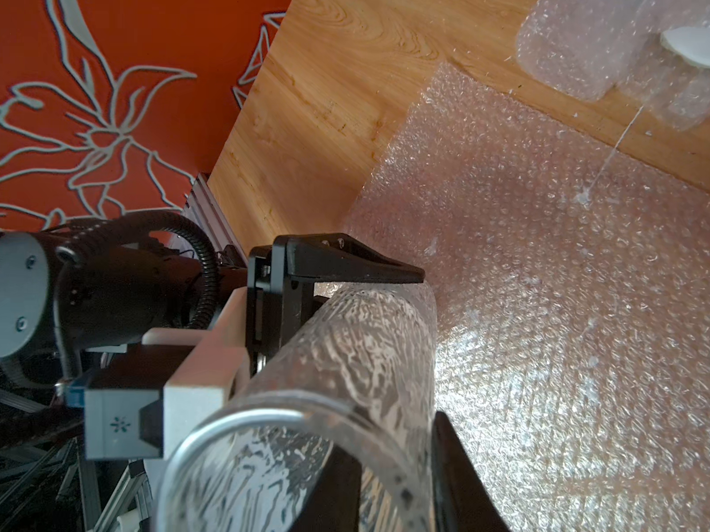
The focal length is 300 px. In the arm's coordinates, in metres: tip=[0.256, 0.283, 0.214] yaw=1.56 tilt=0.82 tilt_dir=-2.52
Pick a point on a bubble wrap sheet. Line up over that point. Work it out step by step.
Bubble wrap sheet: at (636, 313)
Where the gripper would land: (520, 357)
Gap right in the image ~ 0.083 m
Gap up in the image ~ 0.037 m
Image right, in the arm's axes = (cos(yaw), sin(yaw)) = (cos(1.56), sin(1.56)) = (0.011, 1.000)
Image up, in the arm's axes = (-sin(yaw), cos(yaw)) = (-1.000, 0.011)
Move = gap right * image right + gap up * image up = 0.083 * (0.011, 1.000) + 0.037 * (-1.000, 0.011) = (-0.036, 0.083) m
Target = tip + move = (0.256, 0.283) + (-0.036, 0.083) = (0.220, 0.366) m
Length of the move = sqrt((-0.036)**2 + 0.083**2) = 0.090 m
Lined up to begin with (within 0.02 m)? 0.090 >= 0.02, so no
